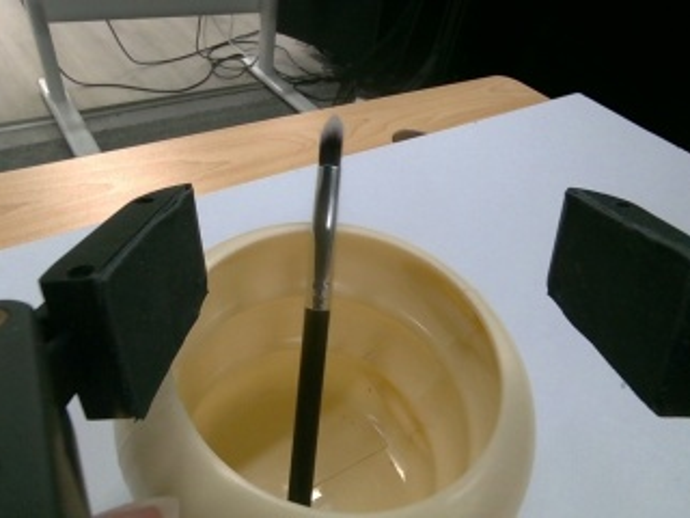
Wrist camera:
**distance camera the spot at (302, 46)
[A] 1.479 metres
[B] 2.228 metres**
[B]

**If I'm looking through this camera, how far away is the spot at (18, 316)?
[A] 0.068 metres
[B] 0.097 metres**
[A]

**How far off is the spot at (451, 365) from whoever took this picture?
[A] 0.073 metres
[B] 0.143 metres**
[B]

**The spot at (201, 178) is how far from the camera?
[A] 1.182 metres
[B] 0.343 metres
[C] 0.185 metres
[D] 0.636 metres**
[B]

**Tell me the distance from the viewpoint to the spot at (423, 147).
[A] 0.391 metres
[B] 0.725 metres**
[A]

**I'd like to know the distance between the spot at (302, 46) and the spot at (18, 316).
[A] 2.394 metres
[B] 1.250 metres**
[A]

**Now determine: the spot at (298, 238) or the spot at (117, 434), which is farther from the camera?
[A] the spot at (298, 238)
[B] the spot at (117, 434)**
[A]

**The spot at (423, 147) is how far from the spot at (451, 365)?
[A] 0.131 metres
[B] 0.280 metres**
[B]

